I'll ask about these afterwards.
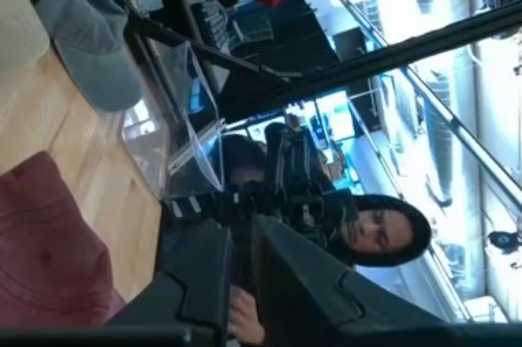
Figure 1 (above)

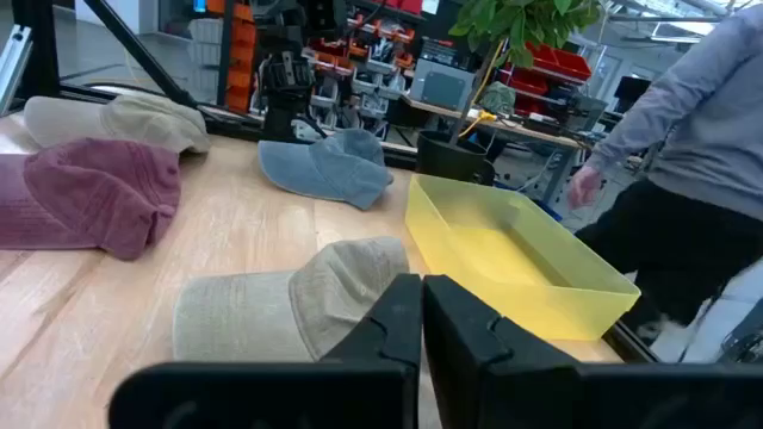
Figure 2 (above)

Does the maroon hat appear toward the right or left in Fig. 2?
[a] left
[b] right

a

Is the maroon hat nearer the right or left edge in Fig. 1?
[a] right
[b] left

b

